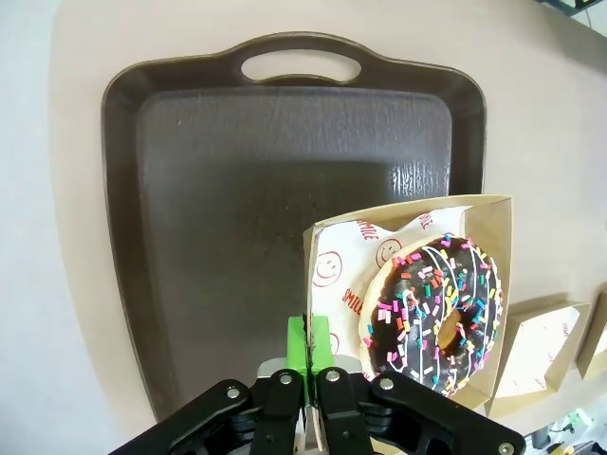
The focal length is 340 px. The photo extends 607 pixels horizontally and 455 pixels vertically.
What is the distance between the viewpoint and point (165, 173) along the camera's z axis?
242mm

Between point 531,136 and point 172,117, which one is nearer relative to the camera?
point 172,117

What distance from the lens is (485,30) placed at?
0.238 m

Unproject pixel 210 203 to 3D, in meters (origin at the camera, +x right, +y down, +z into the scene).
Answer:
(-0.070, -0.022, 0.251)

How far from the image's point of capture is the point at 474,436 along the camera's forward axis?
0.068 m

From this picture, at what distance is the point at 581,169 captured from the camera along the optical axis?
0.928 ft

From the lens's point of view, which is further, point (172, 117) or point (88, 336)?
point (88, 336)

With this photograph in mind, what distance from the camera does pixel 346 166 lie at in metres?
0.255

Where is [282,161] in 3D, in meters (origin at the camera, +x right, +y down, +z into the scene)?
(-0.015, -0.052, 0.249)

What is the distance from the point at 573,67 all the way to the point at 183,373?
0.507 meters

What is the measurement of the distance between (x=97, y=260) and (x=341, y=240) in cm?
21.6

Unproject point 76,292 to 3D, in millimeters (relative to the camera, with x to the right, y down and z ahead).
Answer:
(-204, 54, 259)

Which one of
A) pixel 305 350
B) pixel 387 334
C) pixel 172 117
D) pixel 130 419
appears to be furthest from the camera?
pixel 130 419

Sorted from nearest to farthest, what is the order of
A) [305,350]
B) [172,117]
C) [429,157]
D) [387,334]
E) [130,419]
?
1. [305,350]
2. [387,334]
3. [172,117]
4. [429,157]
5. [130,419]

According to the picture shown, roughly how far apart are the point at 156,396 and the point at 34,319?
5.86 inches

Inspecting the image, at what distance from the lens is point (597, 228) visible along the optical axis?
1.004 ft

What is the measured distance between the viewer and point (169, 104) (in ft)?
0.754

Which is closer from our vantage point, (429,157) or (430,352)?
(430,352)

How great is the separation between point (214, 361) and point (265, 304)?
75mm

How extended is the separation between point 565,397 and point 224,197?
58.0 centimetres

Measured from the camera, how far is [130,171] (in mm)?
233

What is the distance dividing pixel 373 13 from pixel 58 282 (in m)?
0.353

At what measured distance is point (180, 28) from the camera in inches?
8.52
